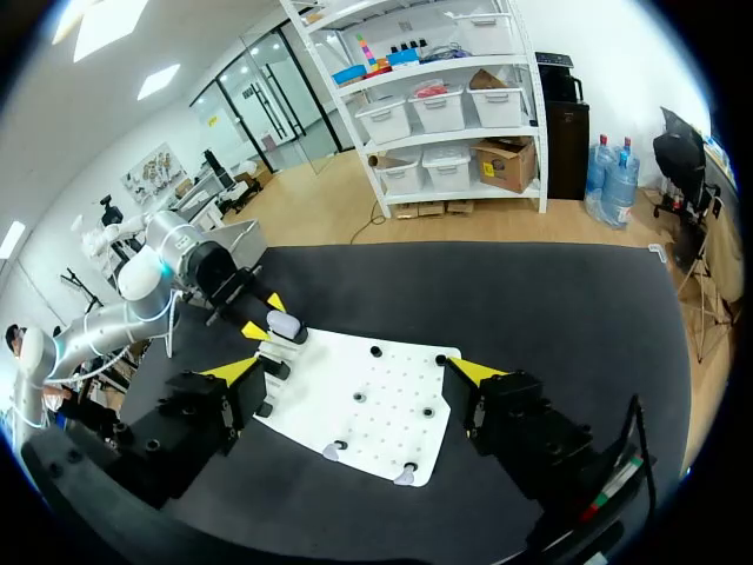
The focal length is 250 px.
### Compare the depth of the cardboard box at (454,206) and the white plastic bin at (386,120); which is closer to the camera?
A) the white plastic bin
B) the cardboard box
A

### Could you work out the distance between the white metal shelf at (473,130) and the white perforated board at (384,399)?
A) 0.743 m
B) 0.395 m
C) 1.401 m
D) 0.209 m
C

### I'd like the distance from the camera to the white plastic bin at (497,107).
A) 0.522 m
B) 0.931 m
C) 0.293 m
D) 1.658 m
B

